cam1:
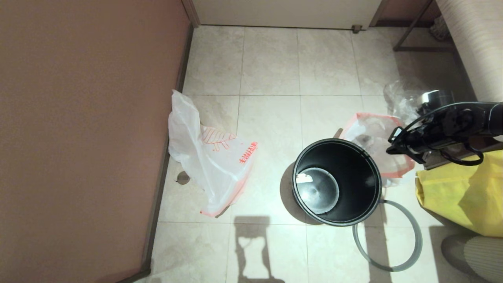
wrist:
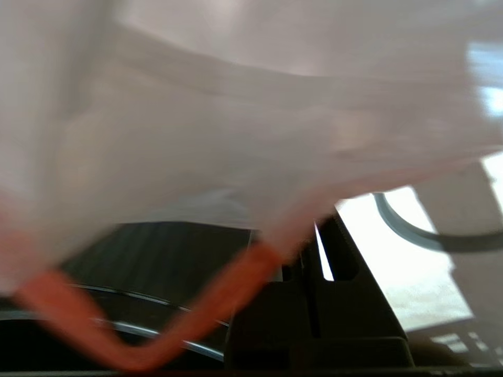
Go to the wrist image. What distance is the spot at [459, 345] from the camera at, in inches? 23.8
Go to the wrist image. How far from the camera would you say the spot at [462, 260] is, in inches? 18.7
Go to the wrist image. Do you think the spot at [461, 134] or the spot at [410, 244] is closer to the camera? spot at [461, 134]
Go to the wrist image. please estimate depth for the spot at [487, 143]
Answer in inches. 14.0
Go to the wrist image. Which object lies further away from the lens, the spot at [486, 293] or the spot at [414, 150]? spot at [486, 293]
